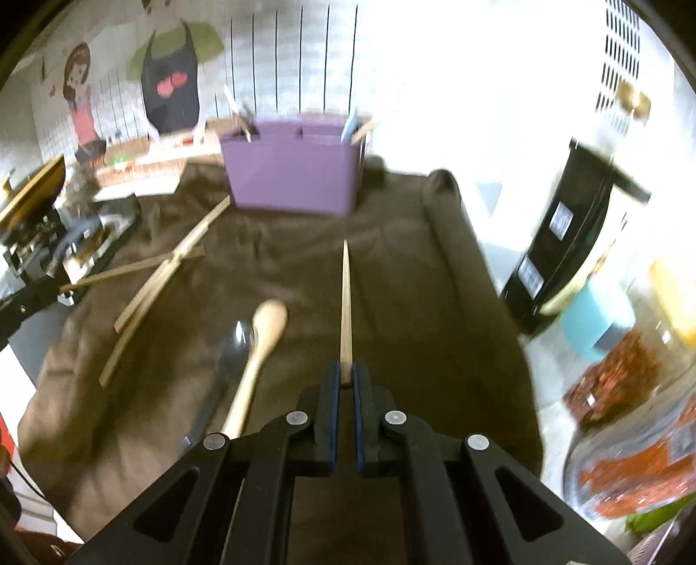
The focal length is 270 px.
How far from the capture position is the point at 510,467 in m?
0.047

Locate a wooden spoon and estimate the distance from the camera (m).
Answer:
(260, 344), 0.205 m

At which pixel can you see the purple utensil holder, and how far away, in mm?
[295, 169], 302 mm

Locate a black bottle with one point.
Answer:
(562, 243)

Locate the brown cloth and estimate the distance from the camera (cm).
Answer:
[413,283], 26.4 cm

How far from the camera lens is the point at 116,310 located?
0.219m

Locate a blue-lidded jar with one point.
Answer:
[597, 322]

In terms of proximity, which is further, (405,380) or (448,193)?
(448,193)

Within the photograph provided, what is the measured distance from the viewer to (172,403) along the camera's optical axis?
16.4 centimetres

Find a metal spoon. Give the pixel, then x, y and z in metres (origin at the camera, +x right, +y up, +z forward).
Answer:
(233, 348), at (-0.094, -0.054, 0.204)

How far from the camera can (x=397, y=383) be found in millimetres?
191

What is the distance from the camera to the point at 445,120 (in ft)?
1.135

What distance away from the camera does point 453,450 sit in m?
0.062

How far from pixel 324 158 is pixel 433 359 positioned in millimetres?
239

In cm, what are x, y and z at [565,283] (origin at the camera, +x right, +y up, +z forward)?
(18.5, 0.2, 17.4)

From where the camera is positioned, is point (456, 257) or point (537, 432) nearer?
point (537, 432)

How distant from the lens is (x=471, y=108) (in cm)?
31.8

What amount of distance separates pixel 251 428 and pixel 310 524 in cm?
8.0

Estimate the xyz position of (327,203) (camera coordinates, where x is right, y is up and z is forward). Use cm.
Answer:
(-2.6, 10.1, 33.2)

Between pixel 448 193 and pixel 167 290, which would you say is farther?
pixel 448 193

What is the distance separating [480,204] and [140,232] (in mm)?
467

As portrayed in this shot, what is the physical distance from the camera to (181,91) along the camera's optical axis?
341 mm

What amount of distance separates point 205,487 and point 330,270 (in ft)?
0.782
